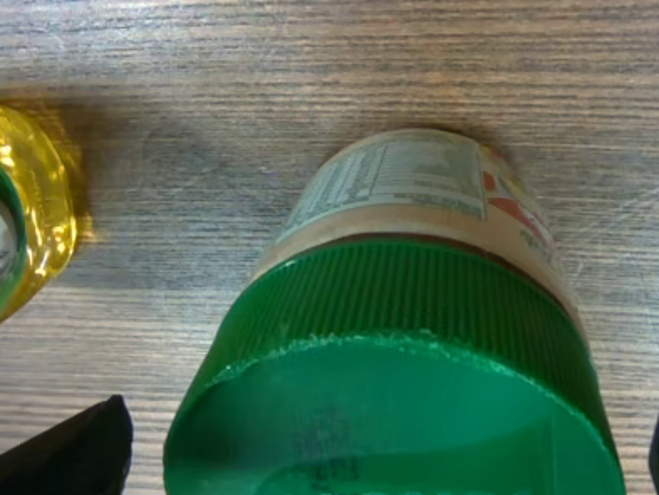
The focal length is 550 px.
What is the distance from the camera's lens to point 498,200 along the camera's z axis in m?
0.103

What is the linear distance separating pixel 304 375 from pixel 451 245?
0.030 metres

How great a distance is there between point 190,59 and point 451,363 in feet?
0.350

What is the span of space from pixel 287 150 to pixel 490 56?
0.056 metres

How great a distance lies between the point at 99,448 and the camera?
91mm

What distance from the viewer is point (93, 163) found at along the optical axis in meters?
0.158

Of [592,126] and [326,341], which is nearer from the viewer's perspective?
[326,341]

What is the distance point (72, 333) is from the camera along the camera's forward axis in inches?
7.59

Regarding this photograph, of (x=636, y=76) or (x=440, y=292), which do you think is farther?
(x=636, y=76)

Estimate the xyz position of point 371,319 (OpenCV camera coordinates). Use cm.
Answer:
(0.5, 0.9, 6.7)

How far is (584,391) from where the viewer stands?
0.230 ft

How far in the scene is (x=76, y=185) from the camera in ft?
0.530

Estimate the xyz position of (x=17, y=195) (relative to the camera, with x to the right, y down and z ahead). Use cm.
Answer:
(-7.7, -1.3, 14.4)

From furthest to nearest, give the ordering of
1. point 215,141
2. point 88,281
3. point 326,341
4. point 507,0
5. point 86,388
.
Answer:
point 86,388 > point 88,281 > point 215,141 > point 507,0 > point 326,341

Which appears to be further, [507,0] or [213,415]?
[507,0]

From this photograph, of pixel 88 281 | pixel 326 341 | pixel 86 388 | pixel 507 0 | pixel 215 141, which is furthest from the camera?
pixel 86 388

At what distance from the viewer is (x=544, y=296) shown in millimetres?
82

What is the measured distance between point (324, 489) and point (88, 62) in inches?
4.75

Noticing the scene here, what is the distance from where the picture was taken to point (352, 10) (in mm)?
124

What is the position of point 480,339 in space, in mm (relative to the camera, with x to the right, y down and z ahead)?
(19, 11, 66)

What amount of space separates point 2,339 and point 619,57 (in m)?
0.211

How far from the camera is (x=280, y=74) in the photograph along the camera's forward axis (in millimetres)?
135

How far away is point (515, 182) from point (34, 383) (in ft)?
0.602
